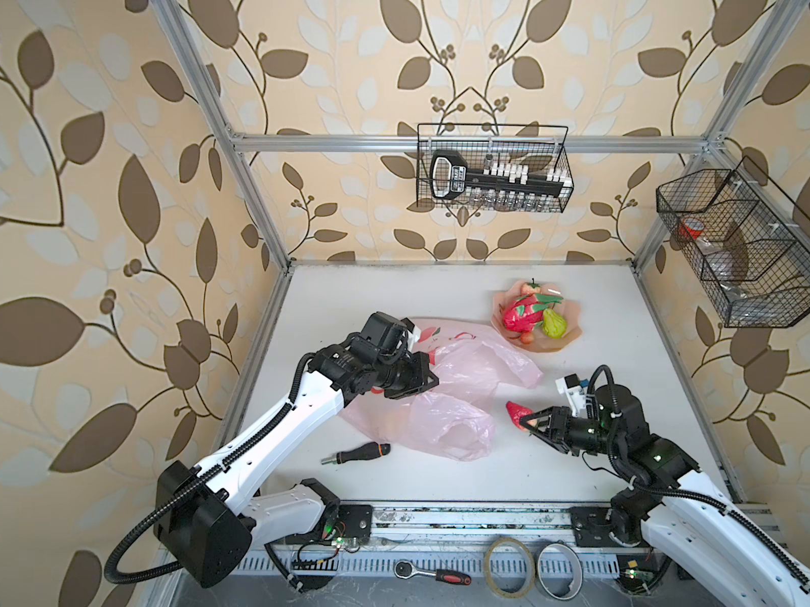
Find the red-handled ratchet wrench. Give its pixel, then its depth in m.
(406, 569), 0.697 m
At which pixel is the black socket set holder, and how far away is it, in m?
(451, 179), 0.858 m
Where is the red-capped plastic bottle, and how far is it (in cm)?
(717, 260), 72.0 cm
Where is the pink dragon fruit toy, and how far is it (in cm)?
(524, 313), 97.8 cm
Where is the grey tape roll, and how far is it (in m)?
(575, 582), 0.692 m
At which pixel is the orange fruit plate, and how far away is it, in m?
(501, 298), 1.082 m
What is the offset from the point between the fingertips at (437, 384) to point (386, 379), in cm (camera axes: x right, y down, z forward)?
-8.6, -3.8, -12.8
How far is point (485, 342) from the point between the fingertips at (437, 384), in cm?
16.1
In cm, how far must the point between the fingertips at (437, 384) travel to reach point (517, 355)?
20.6
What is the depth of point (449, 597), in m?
0.686
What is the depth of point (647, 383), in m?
0.956
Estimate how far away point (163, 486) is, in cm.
40.6
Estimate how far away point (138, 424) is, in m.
0.677
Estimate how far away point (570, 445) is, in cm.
68.4
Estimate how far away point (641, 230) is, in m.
1.162
